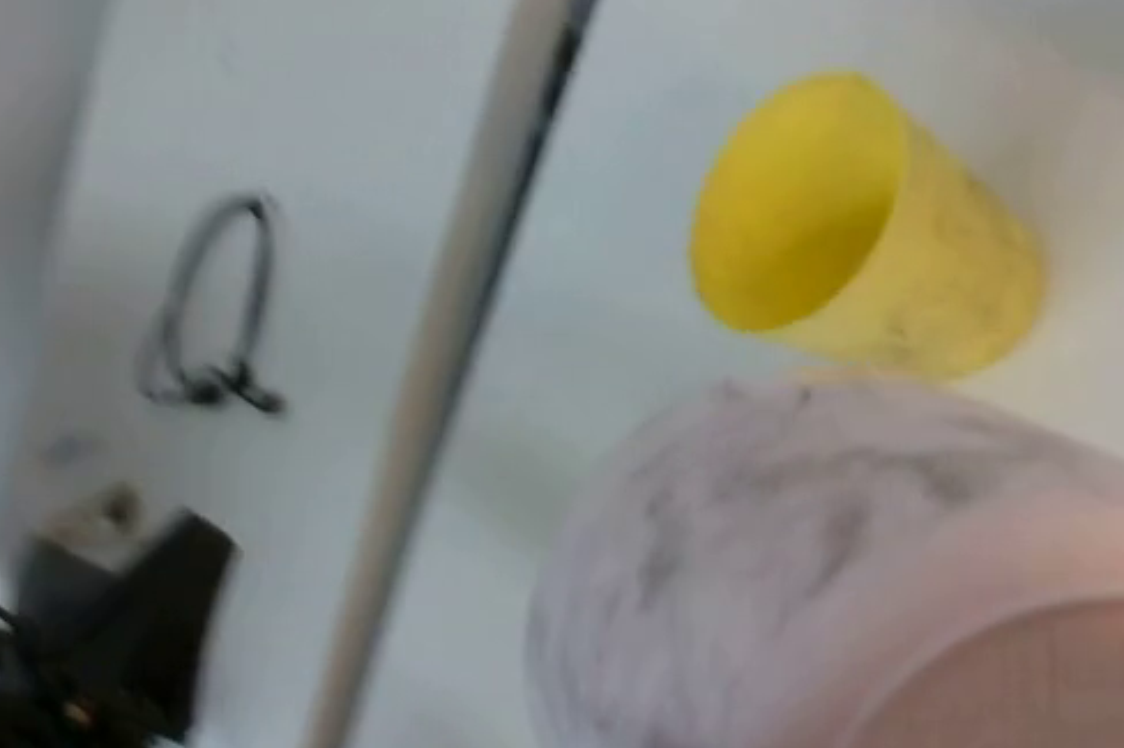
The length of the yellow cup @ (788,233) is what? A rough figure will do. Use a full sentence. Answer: Based on the photo, the length of the yellow cup @ (788,233) is estimated at 10 centimetres.
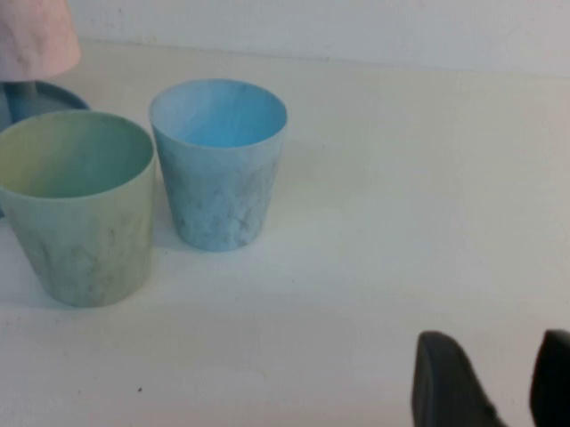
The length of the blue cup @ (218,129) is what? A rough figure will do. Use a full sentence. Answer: Based on the photo, the length of the blue cup @ (218,129) is estimated at 11 centimetres.
